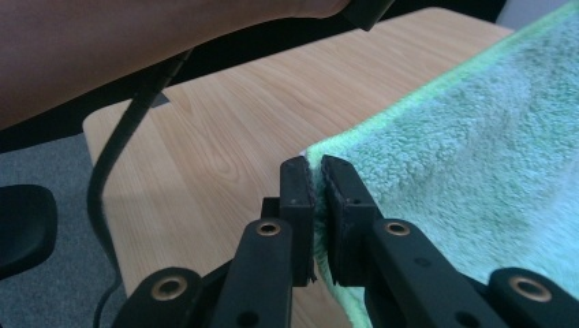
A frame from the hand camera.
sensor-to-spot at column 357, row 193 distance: 0.08 meters
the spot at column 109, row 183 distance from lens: 0.25 meters
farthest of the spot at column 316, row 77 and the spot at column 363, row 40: the spot at column 363, row 40
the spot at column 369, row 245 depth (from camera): 0.07 meters
